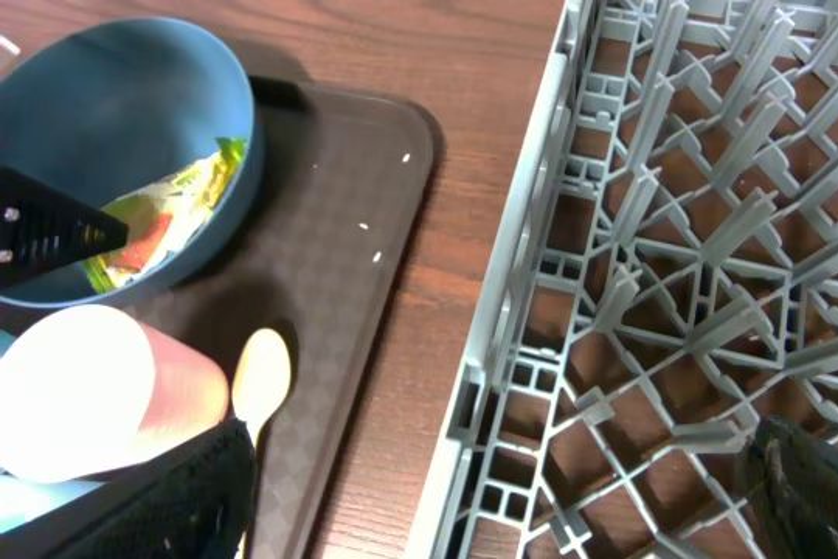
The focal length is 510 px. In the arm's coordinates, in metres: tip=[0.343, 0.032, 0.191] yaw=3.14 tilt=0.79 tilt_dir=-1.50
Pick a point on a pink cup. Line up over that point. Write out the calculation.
Pink cup: at (112, 393)
Going straight down, the gripper lands at: (517, 467)
Gap right in the image ≈ -0.175 m
Gap up in the image ≈ 0.028 m
Image right, in the arm's axes = (cos(yaw), sin(yaw)) = (cos(3.14), sin(3.14)) = (-1.000, 0.002)
Image up, in the arm's axes = (-sin(yaw), cos(yaw)) = (-0.002, -1.000)
Move = gap right × image right + gap up × image up = -0.175 × (-1.000, 0.002) + 0.028 × (-0.002, -1.000) = (0.175, -0.028) m
New position = tip + move = (0.343, 0.032) + (0.175, -0.028) = (0.518, 0.004) m
Length of the move = √(0.175² + (-0.028)²) = 0.177 m
Lined up to begin with (within 0.02 m)? 0.177 ≥ 0.02, so no
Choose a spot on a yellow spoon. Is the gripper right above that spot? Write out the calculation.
Yellow spoon: at (259, 388)
Going straight down, the gripper lands at: (517, 467)
Gap right in the image ≈ -0.149 m
Gap up in the image ≈ 0.041 m
Image right, in the arm's axes = (cos(yaw), sin(yaw)) = (cos(3.14), sin(3.14)) = (-1.000, 0.002)
Image up, in the arm's axes = (-sin(yaw), cos(yaw)) = (-0.002, -1.000)
Move = gap right × image right + gap up × image up = -0.149 × (-1.000, 0.002) + 0.041 × (-0.002, -1.000) = (0.149, -0.041) m
New position = tip + move = (0.343, 0.032) + (0.149, -0.041) = (0.492, -0.009) m
Length of the move = √(0.149² + (-0.041)²) = 0.155 m
Lined up (within 0.02 m)? 0.155 ≥ 0.02, so no
